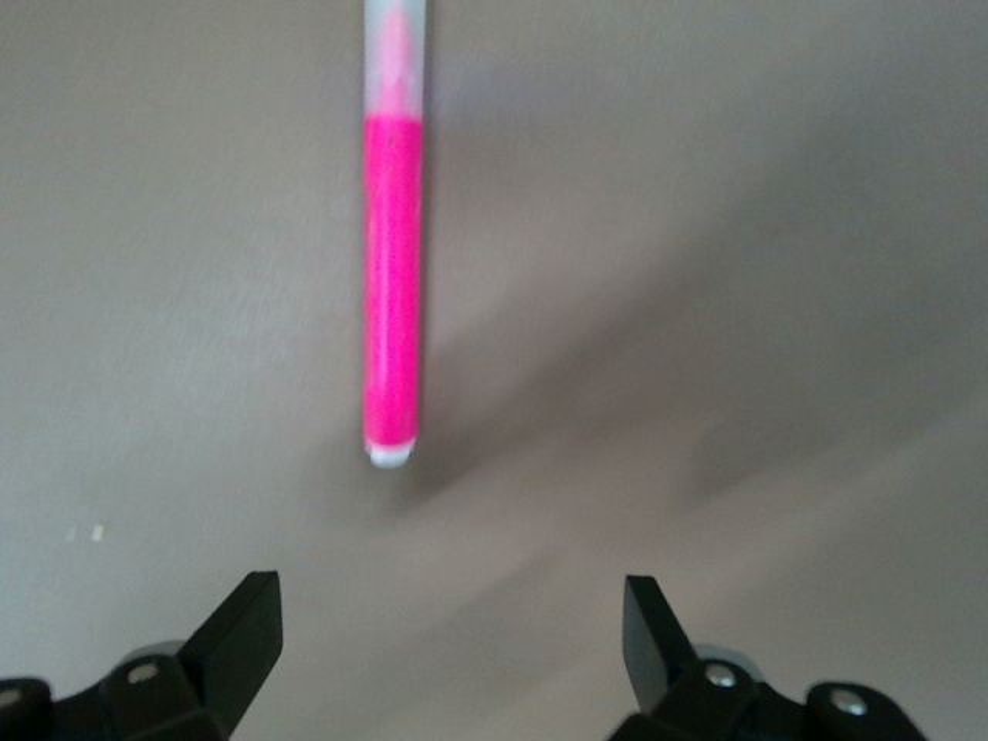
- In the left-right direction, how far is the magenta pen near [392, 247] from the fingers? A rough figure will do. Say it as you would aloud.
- left eighteen millimetres
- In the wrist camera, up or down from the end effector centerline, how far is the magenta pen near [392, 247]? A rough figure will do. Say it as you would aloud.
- up ninety-four millimetres
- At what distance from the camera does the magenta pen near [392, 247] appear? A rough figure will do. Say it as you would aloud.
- one hundred sixty-seven millimetres
